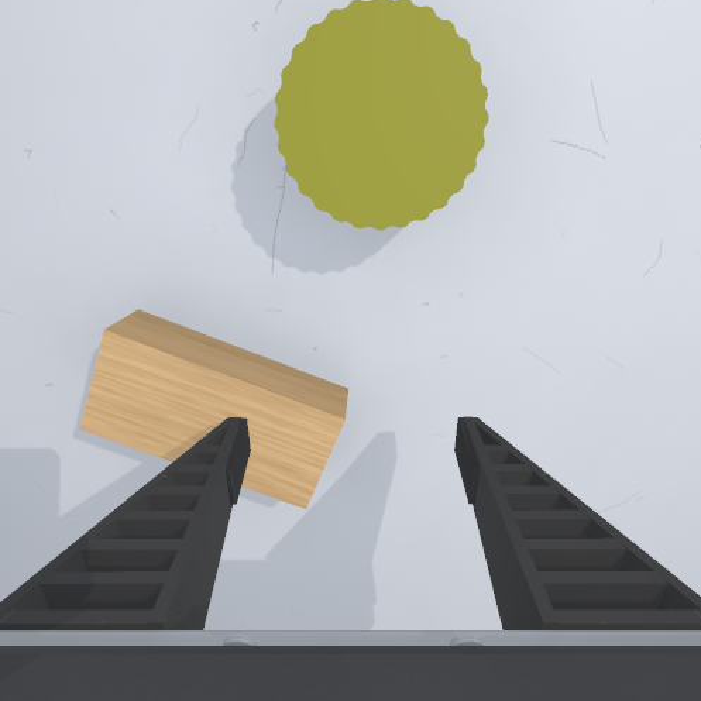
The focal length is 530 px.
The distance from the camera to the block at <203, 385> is 6.1 inches.
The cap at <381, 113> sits 5.0 inches from the camera.
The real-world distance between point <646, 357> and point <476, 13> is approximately 4.5 inches.
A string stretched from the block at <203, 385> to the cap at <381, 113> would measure 3.5 inches.
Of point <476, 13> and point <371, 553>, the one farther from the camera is point <371, 553>.
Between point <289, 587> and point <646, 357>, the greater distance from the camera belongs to point <289, 587>.
